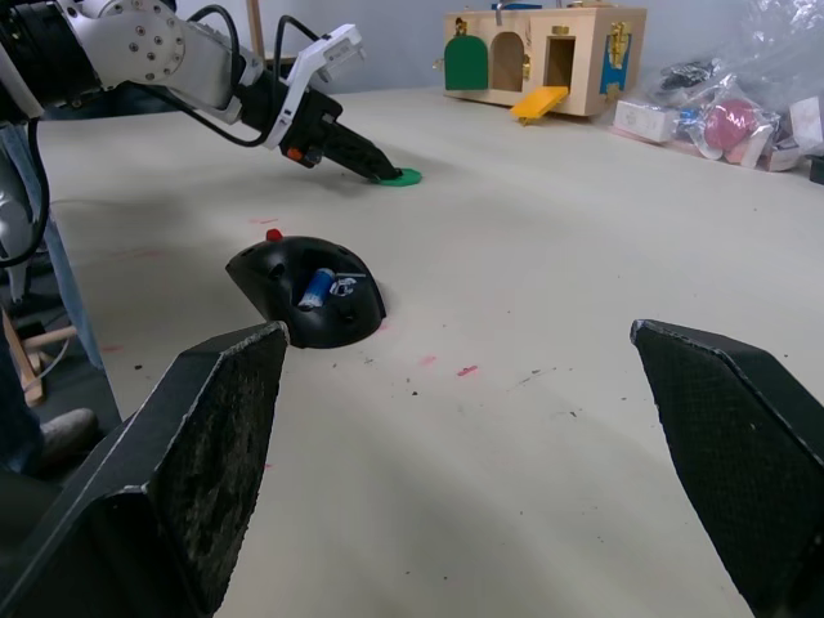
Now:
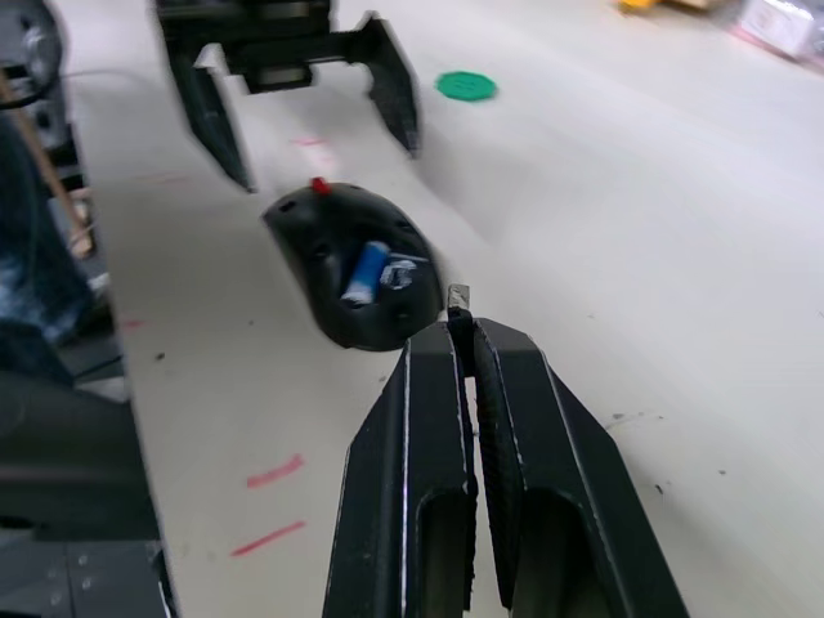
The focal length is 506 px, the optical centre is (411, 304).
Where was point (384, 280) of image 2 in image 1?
[331, 291]
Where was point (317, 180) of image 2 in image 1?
[271, 232]
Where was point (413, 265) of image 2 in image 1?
[355, 281]
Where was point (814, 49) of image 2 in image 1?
[672, 136]
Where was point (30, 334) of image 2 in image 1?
out of view
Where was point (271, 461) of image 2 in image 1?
hidden
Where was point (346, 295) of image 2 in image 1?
[300, 303]
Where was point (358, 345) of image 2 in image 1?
[312, 344]
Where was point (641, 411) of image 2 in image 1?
[554, 366]
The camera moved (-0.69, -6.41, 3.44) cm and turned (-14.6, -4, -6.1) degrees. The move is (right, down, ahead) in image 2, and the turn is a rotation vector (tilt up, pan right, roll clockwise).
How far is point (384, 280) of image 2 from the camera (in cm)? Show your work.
Same point in image 1: (331, 291)
Lens distortion: small
With the camera's turn undone = (331, 291) rotated by (14.6, 4, 6.1) degrees = (373, 152)
Shift in y = 152 − 280 = -128 px
Pixels from centre = 152 − 304 = -152 px
Depth = (focal length × move down − pixels from centre × move ahead) ÷ shift = (506 × (-6.41) − (-152) × 3.44) ÷ (-128) = (-3243.46 − (-522.88)) ÷ (-128) = -2720.58 ÷ (-128) = 21.3 cm
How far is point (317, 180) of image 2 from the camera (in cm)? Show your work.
Same point in image 1: (271, 232)
Lens distortion: small
With the camera's turn undone = (271, 232) rotated by (14.6, 4, 6.1) degrees = (315, 81)
Shift in y = 81 − 180 = -99 px
Pixels from centre = 81 − 304 = -223 px
Depth = (focal length × move down − pixels from centre × move ahead) ÷ shift = (506 × (-6.41) − (-223) × 3.44) ÷ (-99) = (-3243.46 − (-767.12)) ÷ (-99) = -2476.34 ÷ (-99) = 25.0 cm
